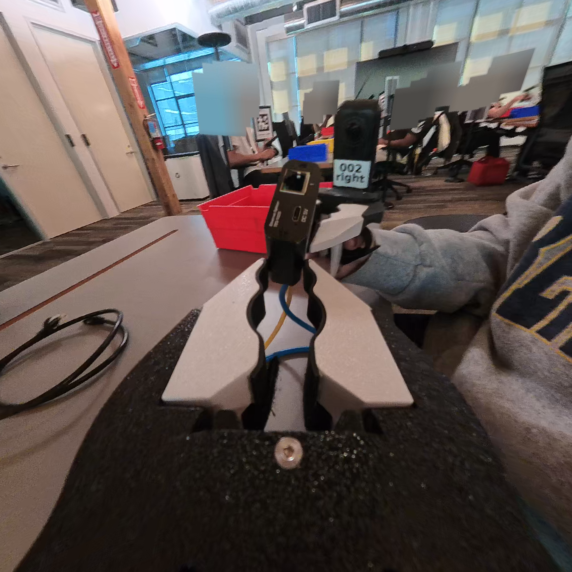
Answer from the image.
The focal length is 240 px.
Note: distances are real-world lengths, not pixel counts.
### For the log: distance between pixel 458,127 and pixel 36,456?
4.75 metres.

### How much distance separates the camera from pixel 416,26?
4.54 metres.

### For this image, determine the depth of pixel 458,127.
3.36 metres.

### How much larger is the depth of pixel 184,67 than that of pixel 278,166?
2.64 metres.

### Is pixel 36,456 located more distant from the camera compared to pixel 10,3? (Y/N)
N.

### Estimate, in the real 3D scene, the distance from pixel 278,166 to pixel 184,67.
4.47 metres.

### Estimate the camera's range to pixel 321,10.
4.59 metres.

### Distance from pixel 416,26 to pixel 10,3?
6.16 metres.

